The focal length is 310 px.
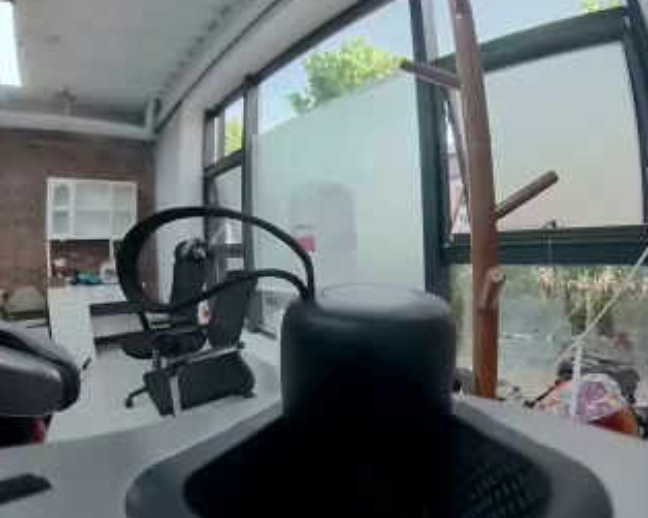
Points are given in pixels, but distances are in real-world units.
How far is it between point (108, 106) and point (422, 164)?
3.86 m

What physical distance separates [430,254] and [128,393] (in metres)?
2.40

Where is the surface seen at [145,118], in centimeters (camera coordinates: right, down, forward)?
(-221.6, -165.2, 340.3)

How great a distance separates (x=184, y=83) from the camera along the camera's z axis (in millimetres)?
2707

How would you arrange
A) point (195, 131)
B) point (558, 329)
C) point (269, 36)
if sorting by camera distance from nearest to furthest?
point (558, 329), point (269, 36), point (195, 131)

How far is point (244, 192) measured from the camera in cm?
253.6

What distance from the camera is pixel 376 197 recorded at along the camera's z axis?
5.278ft

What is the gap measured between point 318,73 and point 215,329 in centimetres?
173.6

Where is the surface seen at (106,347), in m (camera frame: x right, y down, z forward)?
(-2.431, 0.994, 3.157)

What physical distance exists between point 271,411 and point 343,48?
7.046ft

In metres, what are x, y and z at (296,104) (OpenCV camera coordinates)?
(-0.227, -1.121, 2.126)

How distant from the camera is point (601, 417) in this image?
0.65 m

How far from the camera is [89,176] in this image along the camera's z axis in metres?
3.18

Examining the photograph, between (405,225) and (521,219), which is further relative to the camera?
(405,225)

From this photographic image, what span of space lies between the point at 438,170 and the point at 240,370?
4.490ft

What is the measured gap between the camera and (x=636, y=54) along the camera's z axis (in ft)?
1.97

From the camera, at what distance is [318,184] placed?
112.2cm

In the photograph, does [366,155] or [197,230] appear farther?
[197,230]

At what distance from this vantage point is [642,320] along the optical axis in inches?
29.48

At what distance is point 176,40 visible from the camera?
2.29 m

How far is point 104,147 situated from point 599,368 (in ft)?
15.15

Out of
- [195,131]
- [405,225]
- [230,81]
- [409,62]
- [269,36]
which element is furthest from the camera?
[195,131]

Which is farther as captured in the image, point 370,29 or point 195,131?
point 195,131
